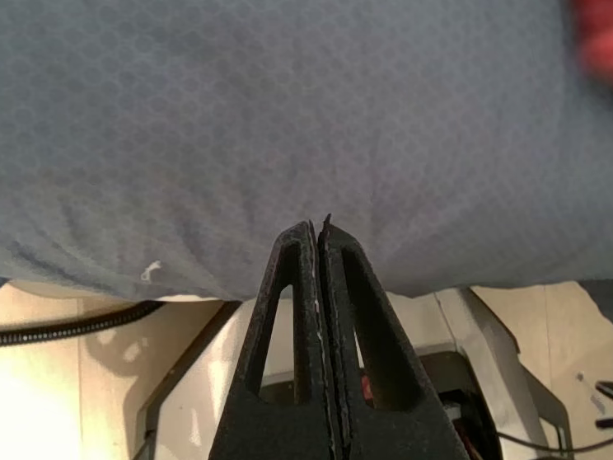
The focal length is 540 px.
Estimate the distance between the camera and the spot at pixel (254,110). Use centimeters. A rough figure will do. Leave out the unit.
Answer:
22
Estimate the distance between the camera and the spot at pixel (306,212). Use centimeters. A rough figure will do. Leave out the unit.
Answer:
24
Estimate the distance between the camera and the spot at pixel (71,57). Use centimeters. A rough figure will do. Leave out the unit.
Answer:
18
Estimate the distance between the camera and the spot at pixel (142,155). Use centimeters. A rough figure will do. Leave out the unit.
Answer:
20
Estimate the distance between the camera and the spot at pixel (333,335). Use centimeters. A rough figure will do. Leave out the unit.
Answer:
9
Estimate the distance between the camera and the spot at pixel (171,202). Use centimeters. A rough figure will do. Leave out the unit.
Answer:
21
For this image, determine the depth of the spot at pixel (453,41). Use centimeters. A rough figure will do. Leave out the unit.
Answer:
26
